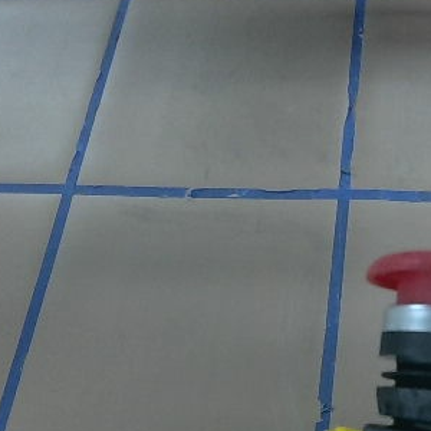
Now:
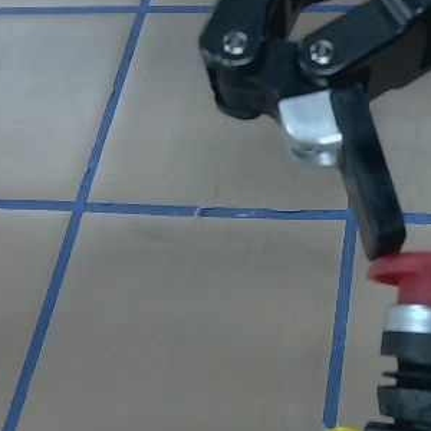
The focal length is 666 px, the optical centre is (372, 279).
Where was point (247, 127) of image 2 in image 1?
[236, 107]
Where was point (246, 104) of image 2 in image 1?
moved
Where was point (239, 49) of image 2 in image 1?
moved
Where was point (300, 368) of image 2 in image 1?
[295, 346]
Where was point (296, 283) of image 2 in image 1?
[289, 262]
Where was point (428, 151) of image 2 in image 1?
[418, 130]
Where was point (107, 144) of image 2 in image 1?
[95, 127]
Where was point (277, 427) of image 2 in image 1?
[273, 404]
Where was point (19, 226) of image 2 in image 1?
[8, 210]
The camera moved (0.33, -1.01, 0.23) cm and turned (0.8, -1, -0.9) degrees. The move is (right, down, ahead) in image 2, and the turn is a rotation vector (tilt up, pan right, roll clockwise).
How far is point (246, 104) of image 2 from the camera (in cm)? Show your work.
Match in image 1: it moved, so can't triangulate
Depth by eye ≈ 16.0 cm
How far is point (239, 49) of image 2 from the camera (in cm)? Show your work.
Match in image 1: it moved, so can't triangulate
Depth by eye ≈ 14.9 cm
